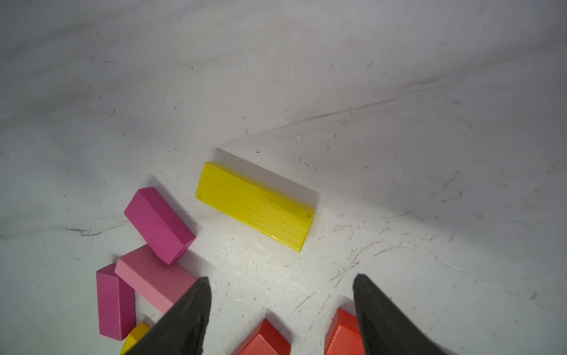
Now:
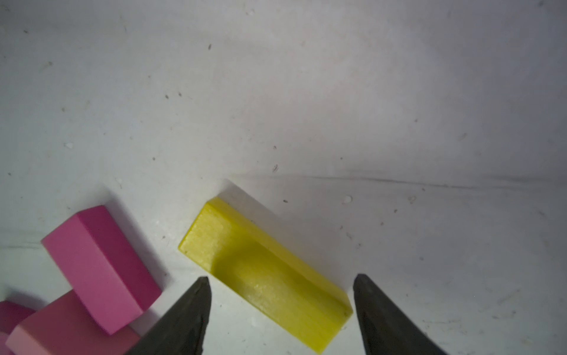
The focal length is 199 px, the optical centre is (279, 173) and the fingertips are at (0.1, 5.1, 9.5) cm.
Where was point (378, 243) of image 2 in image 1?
[328, 163]
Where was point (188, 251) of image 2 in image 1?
[201, 196]
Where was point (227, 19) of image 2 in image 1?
[197, 48]
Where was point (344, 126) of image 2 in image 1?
[283, 88]
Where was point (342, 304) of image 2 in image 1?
[305, 209]
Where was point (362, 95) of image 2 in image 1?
[290, 62]
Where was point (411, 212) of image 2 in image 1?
[347, 133]
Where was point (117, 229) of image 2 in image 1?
[162, 199]
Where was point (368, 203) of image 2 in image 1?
[314, 136]
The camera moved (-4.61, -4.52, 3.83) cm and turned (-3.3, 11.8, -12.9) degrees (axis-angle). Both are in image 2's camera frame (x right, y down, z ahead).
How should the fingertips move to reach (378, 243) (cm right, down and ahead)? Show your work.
In image 1: (328, 163)
Lens distortion: small
With the camera's turn undone = (328, 163) rotated by (3.3, -11.8, 12.9) degrees = (289, 158)
Parallax in x = 289 − 378 = -89 px
Pixels from centre = 289 − 279 = 10 px
Depth = (focal length × move right − pixels from centre × move ahead) ÷ parallax = (199 × (-4.61) − 10 × 3.83) ÷ (-89) = (-917.39 − 38.3) ÷ (-89) = -955.69 ÷ (-89) = 10.7 cm
Right of the camera ≈ 5.3 cm
Down from the camera ≈ 3.5 cm
From the fingertips = (right, down, depth) − fingertips = (5.3, 3.5, 10.7) − (0.1, 5.1, 9.5) = (5.2, -1.6, 1.2) cm
Is that point where the fingertips would close? no
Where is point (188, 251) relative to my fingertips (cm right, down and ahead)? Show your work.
In image 1: (201, 196)
Lens distortion: small
With the camera's turn undone = (201, 196) rotated by (3.3, -11.8, 12.9) degrees = (147, 162)
Parallax in y = 162 − 251 = -89 px
Pixels from centre = 162 − 173 = -11 px
Depth = (focal length × move down − pixels from centre × move ahead) ÷ parallax = (199 × (-4.52) − (-11) × 3.83) ÷ (-89) = (-899.48 − (-42.13)) ÷ (-89) = -857.35 ÷ (-89) = 9.6 cm
Right of the camera ≈ -4.4 cm
Down from the camera ≈ 3.5 cm
From the fingertips = (right, down, depth) − fingertips = (-4.4, 3.5, 9.6) − (0.1, 5.1, 9.5) = (-4.5, -1.6, 0.1) cm
Is that point where the fingertips would close? maybe
